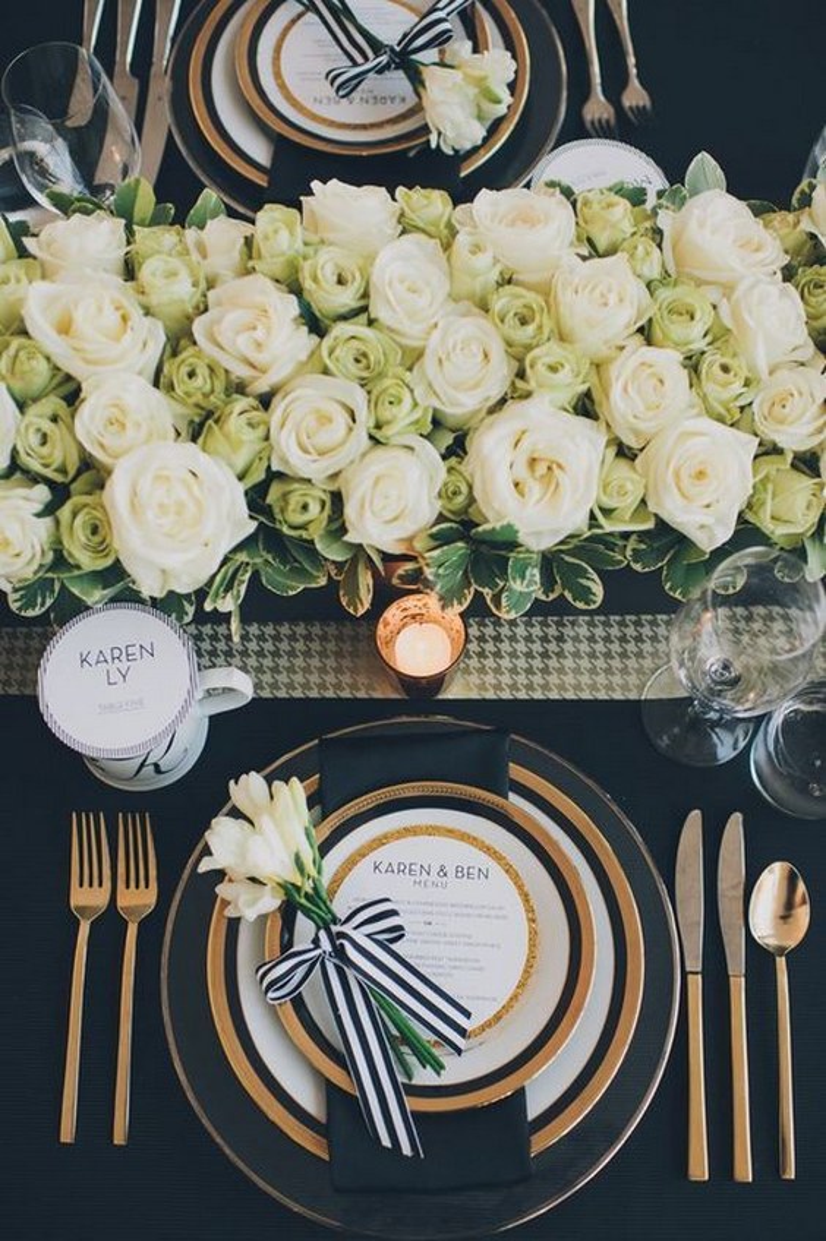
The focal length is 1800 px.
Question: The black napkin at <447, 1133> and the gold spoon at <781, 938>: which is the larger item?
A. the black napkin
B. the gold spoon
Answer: A

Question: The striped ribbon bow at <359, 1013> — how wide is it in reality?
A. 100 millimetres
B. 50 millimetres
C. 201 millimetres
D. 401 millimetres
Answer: A

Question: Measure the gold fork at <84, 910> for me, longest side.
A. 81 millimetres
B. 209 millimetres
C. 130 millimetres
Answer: B

